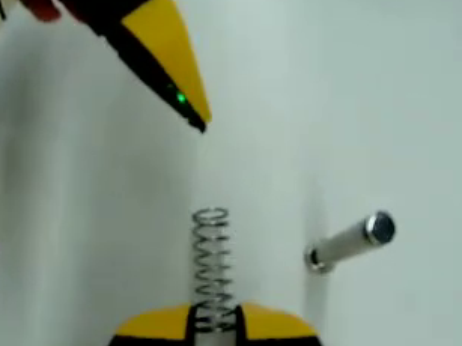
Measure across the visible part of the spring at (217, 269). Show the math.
Actual span ~ 1.6 cm
Edge pixels: (194, 271), (230, 269)
Span in pixels = sqrt((230 - 194)**2 + (271 - 269)**2) = 36 px
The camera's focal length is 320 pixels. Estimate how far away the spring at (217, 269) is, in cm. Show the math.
Distance from the camera = focal length * actual span / span in pixels = 320 * 1.6 / 36 = 14.2 cm
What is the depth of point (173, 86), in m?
0.109
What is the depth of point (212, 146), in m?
0.162
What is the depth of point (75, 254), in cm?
13.3
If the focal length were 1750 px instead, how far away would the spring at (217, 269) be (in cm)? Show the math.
Distance from the camera = focal length * actual span / span in pixels = 1750 * 1.6 / 36 = 77.8 cm
